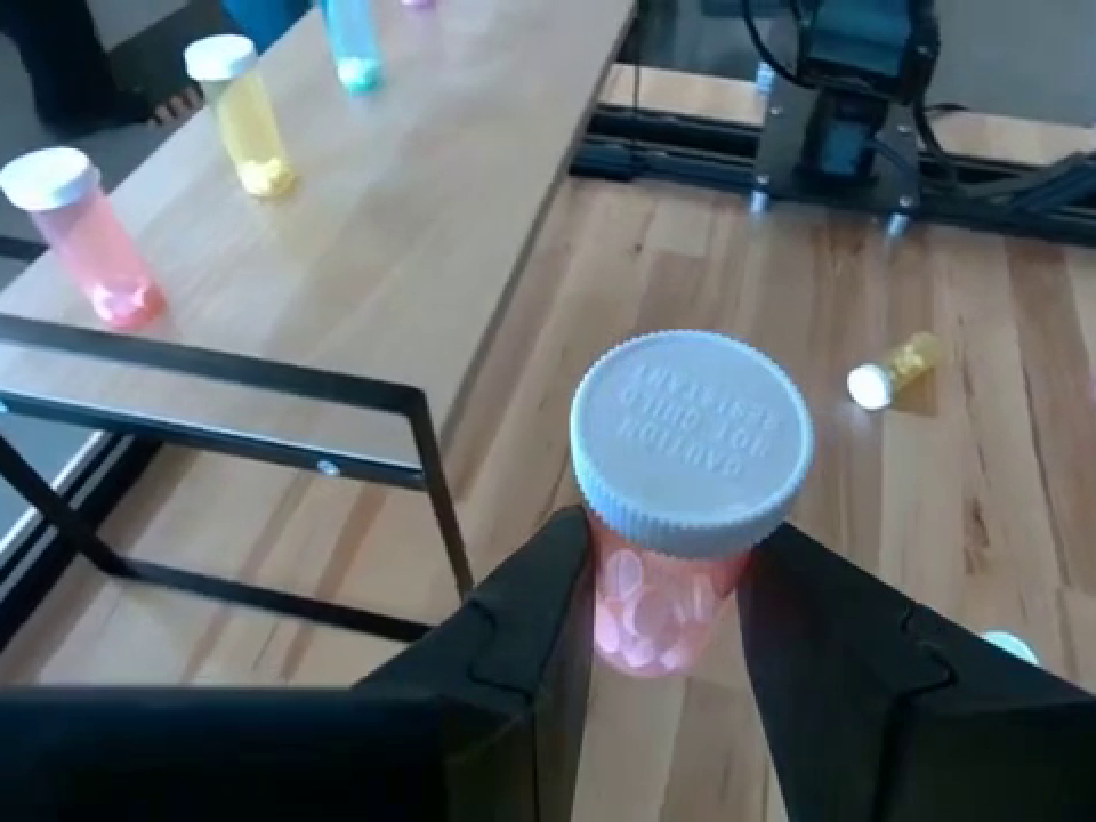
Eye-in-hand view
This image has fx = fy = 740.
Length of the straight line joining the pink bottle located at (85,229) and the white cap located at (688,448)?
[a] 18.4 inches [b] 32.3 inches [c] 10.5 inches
[c] 10.5 inches
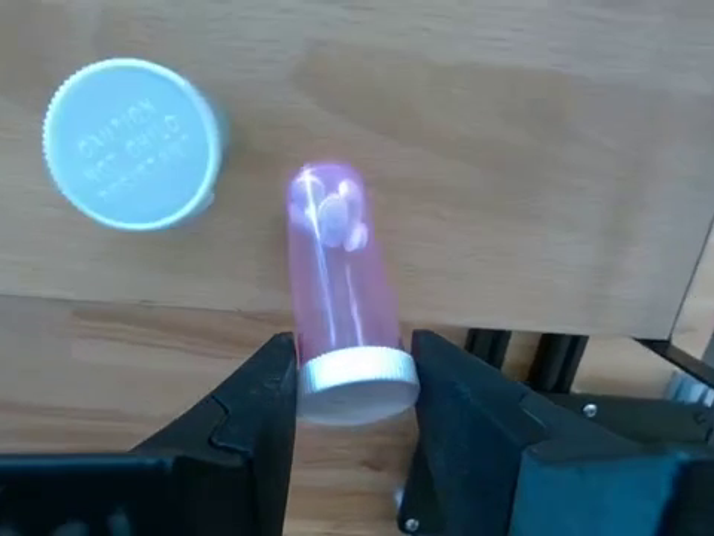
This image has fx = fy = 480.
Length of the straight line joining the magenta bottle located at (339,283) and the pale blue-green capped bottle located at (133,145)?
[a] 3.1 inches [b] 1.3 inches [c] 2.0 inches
[c] 2.0 inches
